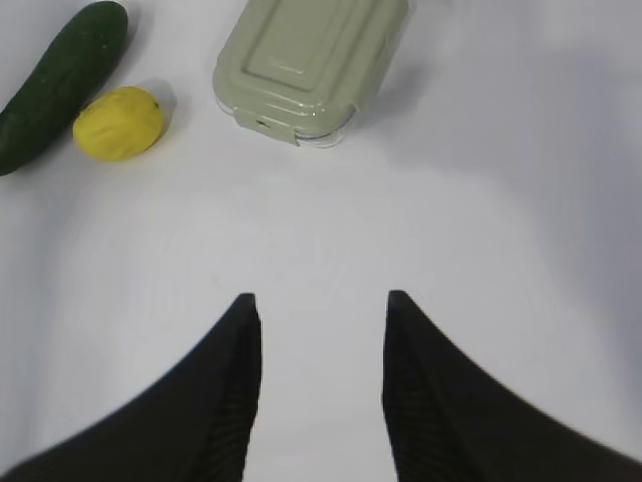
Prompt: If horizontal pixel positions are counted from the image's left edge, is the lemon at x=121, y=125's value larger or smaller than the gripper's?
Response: Smaller.

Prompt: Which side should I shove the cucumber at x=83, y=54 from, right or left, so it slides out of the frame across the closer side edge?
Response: Right.

